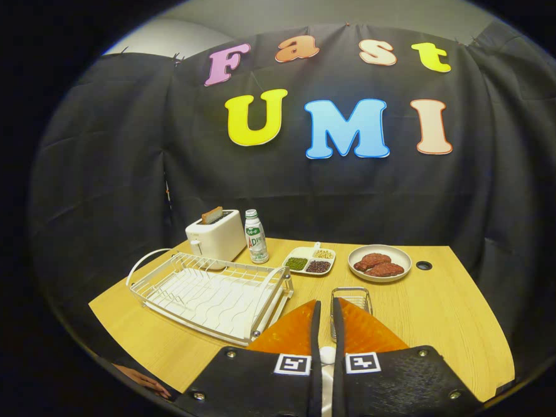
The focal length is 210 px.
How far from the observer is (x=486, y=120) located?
462 millimetres

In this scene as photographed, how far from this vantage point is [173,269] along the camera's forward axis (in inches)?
24.62

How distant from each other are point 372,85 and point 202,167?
890 millimetres

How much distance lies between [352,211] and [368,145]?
1.046ft

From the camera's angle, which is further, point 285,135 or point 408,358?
point 285,135

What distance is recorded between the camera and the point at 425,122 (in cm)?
61.1

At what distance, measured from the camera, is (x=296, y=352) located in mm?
71

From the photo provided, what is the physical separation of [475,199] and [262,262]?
0.926 metres

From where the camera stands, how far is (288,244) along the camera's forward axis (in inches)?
31.08

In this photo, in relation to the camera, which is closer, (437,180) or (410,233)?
(437,180)

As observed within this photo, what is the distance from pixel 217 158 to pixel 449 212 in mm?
1100

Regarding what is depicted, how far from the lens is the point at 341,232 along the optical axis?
0.838 m

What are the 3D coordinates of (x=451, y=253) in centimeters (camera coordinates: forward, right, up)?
(53.4, 62.1, -18.5)

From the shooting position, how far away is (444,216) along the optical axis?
0.662 metres

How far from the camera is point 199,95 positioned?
35.54 inches

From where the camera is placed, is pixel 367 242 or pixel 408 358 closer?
pixel 408 358

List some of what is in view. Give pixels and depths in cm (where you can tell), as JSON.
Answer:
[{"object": "basket", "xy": [351, 297]}, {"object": "round bowl", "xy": [379, 263], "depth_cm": 53.0}, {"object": "small bottle", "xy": [256, 237], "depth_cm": 62.4}, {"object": "dish rack", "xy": [211, 293], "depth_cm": 49.2}, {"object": "divided tray", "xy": [309, 261], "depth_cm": 61.0}, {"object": "white toaster", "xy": [215, 235], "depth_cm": 60.3}]

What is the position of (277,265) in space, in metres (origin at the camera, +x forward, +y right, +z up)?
(0.633, -0.008, -0.206)
